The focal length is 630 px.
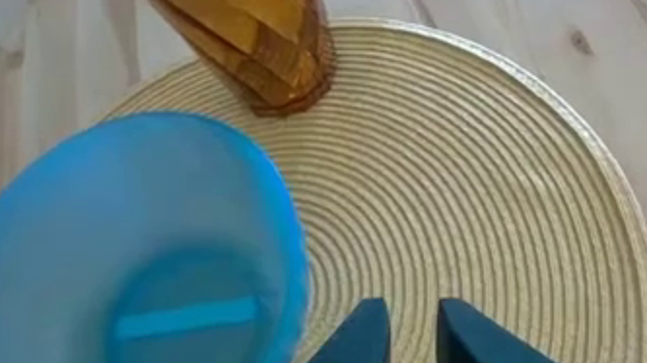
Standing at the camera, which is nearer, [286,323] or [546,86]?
[286,323]

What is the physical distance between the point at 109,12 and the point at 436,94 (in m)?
0.260

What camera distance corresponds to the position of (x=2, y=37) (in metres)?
0.498

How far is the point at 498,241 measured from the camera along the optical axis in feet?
0.968

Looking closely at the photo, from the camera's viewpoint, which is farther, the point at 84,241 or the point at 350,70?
the point at 350,70

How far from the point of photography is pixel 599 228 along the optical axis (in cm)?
28.2

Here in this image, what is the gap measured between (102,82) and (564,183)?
0.306 meters

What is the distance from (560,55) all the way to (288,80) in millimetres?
148

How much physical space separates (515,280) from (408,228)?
0.194 feet

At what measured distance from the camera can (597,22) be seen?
0.345 meters

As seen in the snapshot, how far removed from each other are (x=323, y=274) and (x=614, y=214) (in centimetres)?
14.2

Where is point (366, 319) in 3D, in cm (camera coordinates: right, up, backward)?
(0.7, -2.1, -9.5)

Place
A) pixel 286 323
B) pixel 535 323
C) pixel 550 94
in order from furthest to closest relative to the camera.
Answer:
1. pixel 550 94
2. pixel 535 323
3. pixel 286 323

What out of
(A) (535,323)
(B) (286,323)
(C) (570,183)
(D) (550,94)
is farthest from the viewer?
(D) (550,94)

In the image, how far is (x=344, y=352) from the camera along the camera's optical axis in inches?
3.21

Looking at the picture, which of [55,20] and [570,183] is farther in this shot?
[55,20]

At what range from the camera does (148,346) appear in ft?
1.056

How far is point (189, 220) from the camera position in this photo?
0.338 metres

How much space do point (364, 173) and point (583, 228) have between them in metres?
0.115

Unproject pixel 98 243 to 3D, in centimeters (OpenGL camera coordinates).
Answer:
(-11.6, -3.3, -33.4)

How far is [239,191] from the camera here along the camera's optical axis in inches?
12.08

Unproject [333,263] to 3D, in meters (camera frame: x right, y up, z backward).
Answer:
(0.005, -0.041, -0.317)

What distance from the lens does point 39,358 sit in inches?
12.06
